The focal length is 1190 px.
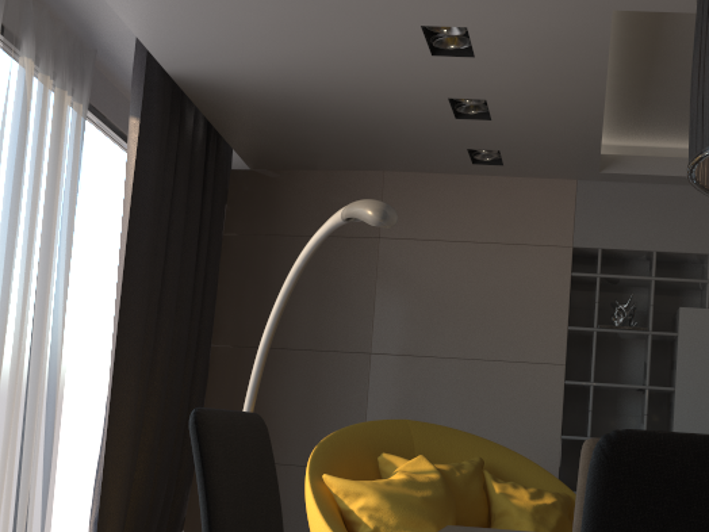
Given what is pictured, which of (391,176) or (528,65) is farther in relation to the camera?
(391,176)

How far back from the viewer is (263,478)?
2056 mm

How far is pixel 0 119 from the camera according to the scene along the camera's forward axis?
16.5 feet

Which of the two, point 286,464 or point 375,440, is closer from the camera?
point 375,440

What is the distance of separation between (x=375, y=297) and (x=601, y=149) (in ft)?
5.22

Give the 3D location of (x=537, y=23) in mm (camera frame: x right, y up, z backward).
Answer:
(691, 905, -4483)

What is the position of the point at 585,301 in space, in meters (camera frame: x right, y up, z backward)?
(1.42, -0.22, -7.25)

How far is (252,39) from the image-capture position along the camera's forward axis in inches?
197

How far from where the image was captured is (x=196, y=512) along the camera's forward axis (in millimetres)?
7320

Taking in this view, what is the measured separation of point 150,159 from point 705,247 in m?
3.19

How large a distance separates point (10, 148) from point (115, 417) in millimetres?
1306

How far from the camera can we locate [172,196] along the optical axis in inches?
251

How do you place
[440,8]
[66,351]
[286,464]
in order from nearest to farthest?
[440,8]
[66,351]
[286,464]

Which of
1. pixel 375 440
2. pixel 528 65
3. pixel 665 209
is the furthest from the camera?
pixel 665 209

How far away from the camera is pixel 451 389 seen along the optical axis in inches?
274

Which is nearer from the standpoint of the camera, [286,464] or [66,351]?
[66,351]

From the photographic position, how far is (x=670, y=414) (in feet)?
22.9

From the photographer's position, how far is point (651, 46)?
16.9 feet

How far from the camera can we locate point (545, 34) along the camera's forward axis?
4.59 m

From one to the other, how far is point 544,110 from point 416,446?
170 centimetres

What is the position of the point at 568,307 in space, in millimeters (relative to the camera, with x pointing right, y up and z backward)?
(1261, -245, -6913)

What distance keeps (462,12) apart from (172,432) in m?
3.17

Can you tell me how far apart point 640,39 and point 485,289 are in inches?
89.3
